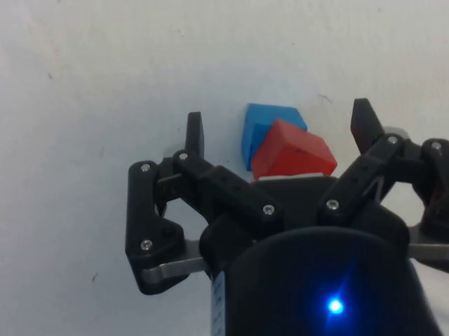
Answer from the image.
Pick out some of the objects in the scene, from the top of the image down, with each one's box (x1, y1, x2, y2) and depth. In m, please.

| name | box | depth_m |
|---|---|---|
| blue block | [241, 104, 307, 171] | 0.383 |
| red block | [251, 120, 337, 179] | 0.328 |

